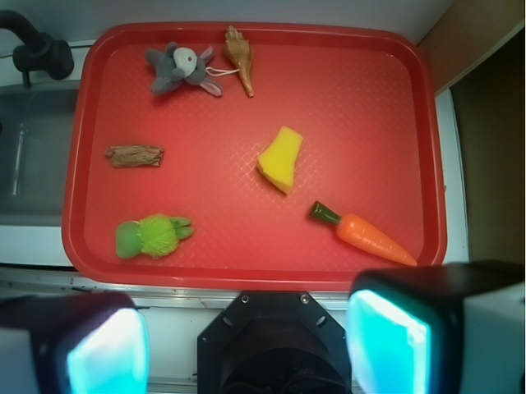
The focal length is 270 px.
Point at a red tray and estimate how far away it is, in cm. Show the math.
Location: (362, 123)
Opposite edges: (70, 153), (440, 160)
Apparent size = √((440 - 70)² + (160 - 153)²) = 370 px
Real size ≈ 41.0 cm
Depth = focal length · real size / apparent size = 270 · 41.0 / 370 = 29.9 cm
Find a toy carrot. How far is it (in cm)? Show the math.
Location: (368, 236)
Opposite edges: (311, 208), (415, 260)
Apparent size = √((415 - 311)² + (260 - 208)²) = 116 px
Real size ≈ 12.6 cm
Depth = focal length · real size / apparent size = 270 · 12.6 / 116 = 29.3 cm
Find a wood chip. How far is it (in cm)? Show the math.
Location: (134, 155)
Opposite edges: (134, 144), (135, 166)
Apparent size = √((135 - 134)² + (166 - 144)²) = 22 px
Real size ≈ 2.4 cm
Depth = focal length · real size / apparent size = 270 · 2.4 / 22 = 29.5 cm
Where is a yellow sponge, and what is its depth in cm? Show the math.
Location: (280, 158)
Opposite edges: (268, 180), (303, 137)
Apparent size = √((303 - 268)² + (180 - 137)²) = 55 px
Real size ≈ 5.6 cm
Depth = focal length · real size / apparent size = 270 · 5.6 / 55 = 27.5 cm
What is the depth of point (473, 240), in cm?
29.2
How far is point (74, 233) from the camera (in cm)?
28.0
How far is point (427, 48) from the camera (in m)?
0.31
